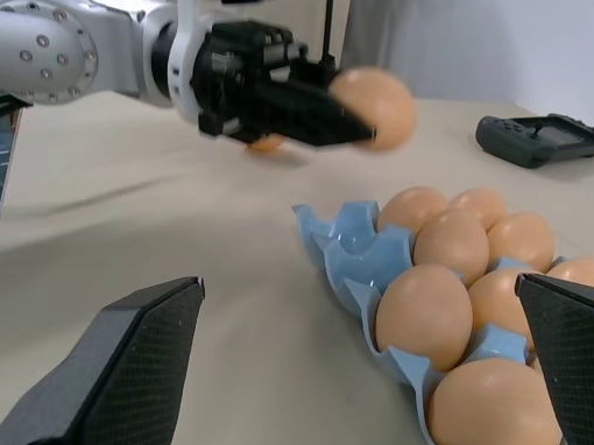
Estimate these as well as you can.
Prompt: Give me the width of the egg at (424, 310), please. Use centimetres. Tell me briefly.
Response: In reality, the egg at (424, 310) is 4.1 cm wide.

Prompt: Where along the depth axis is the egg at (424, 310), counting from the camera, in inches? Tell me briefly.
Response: The egg at (424, 310) sits 7.8 in from the camera.

